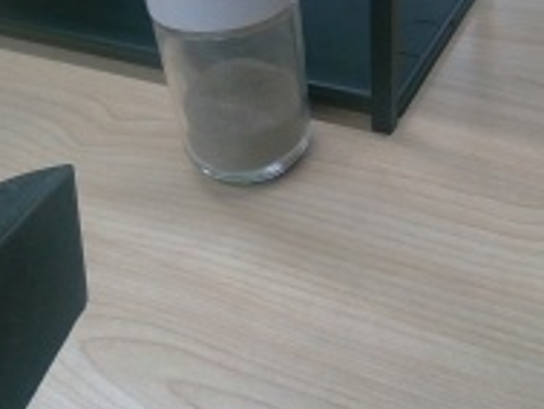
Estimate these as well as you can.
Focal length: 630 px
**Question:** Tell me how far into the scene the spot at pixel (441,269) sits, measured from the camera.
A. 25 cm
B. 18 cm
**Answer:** A

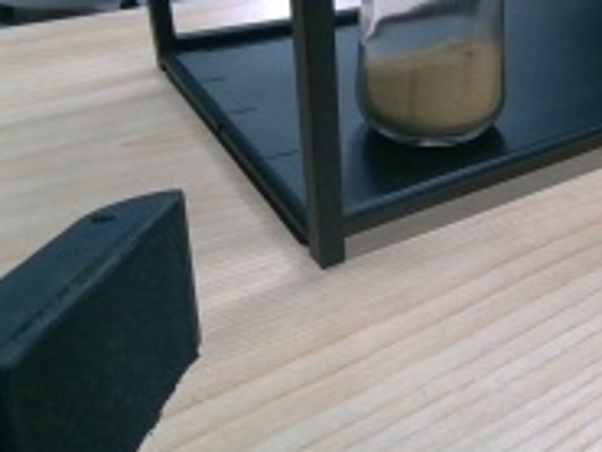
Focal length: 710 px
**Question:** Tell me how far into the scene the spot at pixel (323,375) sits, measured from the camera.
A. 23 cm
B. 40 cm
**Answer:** A

